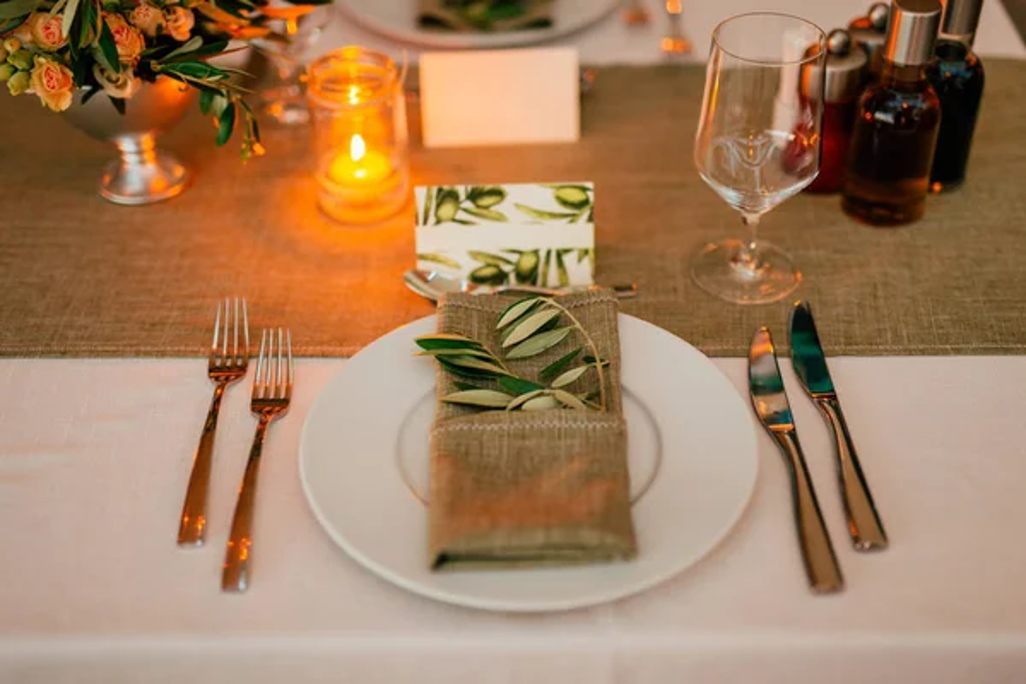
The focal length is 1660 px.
- Please, the length of the round plate seen at (659, 445), in millimeters? A rough figure will do.
- About 268 mm
- What is the maximum extent of the wine glass seen at (760, 142), in millimeters? A rough figure will do.
- About 196 mm
- The olive leaf sprig seen at (520, 344): how long, in millimeters? A rough figure will do.
- About 116 mm
- Is the wine glass seen at (760, 142)'s width bigger than 50 mm? Yes or no?
- Yes
- Hey, how wide's the olive leaf sprig seen at (520, 344), in millimeters? A rough figure will do.
- About 67 mm
- From this photo, how wide is the burlap napkin seen at (529, 460), in millimeters? A rough figure will do.
- About 108 mm
